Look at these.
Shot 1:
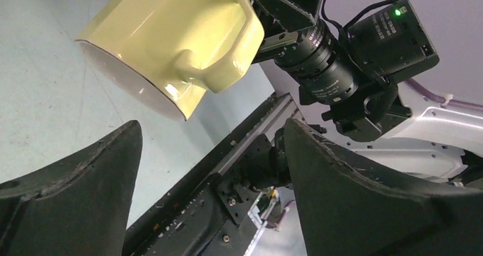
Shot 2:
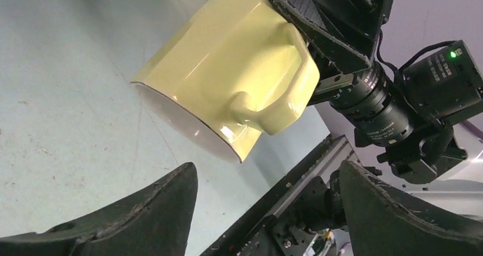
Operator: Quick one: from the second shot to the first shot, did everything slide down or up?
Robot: up
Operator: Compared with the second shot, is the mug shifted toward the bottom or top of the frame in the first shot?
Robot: top
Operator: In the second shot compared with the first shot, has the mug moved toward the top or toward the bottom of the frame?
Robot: toward the bottom
